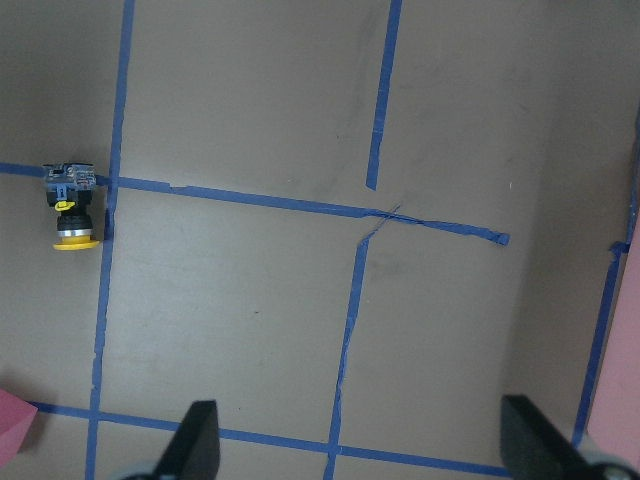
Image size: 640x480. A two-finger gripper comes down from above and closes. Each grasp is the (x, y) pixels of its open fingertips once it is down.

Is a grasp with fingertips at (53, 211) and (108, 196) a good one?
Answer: Yes

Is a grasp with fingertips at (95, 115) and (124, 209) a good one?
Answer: No

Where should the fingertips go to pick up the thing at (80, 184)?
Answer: [[53, 209], [106, 202]]

